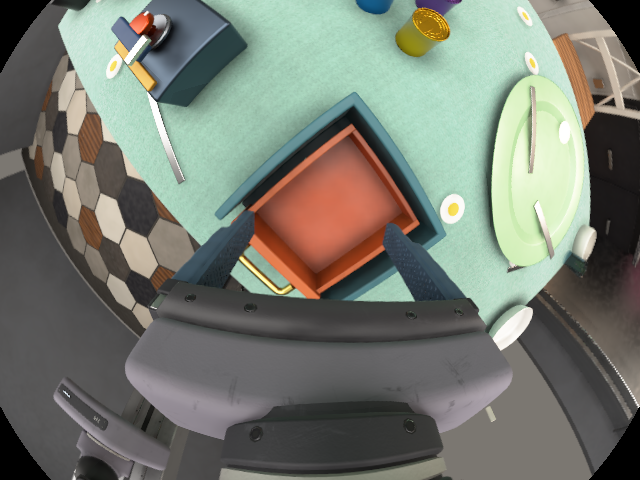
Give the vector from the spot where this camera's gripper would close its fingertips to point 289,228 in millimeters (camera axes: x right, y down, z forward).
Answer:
(-44, -5, 100)

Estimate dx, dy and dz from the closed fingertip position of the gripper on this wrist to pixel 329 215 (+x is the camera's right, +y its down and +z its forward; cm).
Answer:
(1.3, -2.3, 9.3)

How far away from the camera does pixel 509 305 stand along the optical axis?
436mm

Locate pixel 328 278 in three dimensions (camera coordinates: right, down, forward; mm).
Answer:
(12, 55, 305)

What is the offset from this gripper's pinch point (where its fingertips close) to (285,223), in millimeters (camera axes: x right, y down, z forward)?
(-49, -12, 97)

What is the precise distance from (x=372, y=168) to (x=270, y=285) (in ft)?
0.71

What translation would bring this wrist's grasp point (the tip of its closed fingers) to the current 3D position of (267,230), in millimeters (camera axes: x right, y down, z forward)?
(-73, -2, 86)

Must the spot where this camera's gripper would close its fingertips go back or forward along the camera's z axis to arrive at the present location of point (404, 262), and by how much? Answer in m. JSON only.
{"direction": "back", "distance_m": 0.049}

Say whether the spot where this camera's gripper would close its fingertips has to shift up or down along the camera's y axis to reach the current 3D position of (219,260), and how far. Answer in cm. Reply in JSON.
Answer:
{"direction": "down", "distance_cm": 2.4}

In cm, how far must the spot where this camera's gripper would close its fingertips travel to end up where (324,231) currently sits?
10.3

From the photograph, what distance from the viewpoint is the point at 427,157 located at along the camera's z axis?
285mm

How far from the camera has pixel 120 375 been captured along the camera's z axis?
1.20 meters

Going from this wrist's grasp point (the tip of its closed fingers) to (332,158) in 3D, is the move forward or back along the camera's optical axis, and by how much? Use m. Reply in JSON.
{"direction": "forward", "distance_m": 0.060}

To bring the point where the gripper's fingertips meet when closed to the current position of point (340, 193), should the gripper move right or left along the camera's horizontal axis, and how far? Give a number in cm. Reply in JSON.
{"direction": "right", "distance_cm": 2.7}

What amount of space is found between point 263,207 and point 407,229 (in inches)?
7.75

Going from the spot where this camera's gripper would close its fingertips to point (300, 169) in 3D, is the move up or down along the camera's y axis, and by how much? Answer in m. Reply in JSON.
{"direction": "up", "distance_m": 0.067}

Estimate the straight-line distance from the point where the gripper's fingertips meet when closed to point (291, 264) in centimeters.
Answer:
10.3

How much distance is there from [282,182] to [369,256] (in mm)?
145

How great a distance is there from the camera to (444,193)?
1.012 feet

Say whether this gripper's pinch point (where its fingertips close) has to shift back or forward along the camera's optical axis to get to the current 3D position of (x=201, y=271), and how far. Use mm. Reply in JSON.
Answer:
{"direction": "back", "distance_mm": 105}
